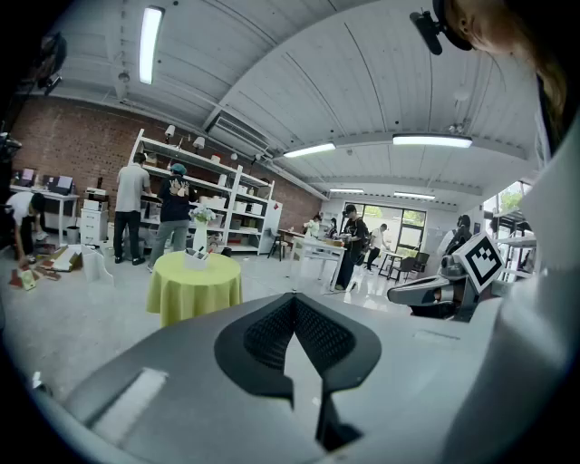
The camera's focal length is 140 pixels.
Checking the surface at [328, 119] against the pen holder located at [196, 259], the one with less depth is the pen holder located at [196, 259].
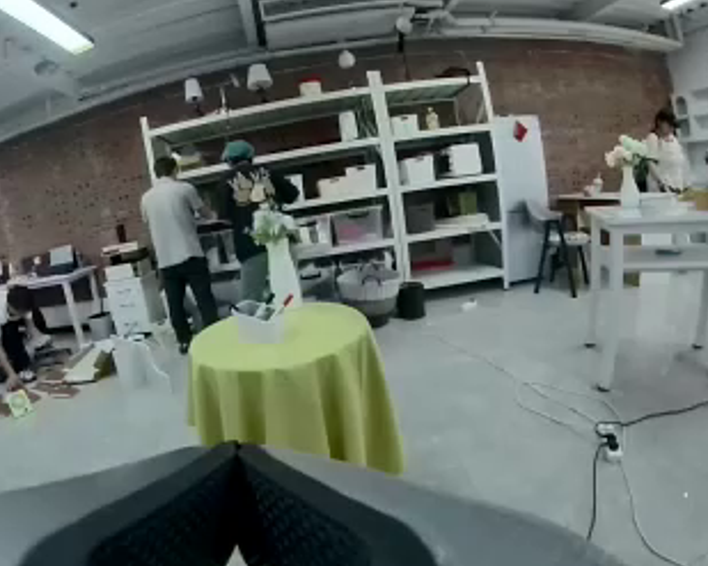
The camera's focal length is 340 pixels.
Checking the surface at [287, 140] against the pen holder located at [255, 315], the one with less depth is the pen holder located at [255, 315].
